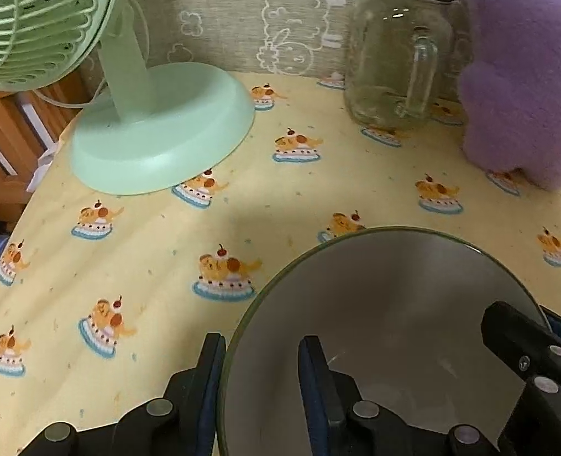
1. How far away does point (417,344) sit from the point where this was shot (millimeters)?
roughly 132mm
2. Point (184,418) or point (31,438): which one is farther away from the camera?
point (31,438)
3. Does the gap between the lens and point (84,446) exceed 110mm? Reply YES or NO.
NO
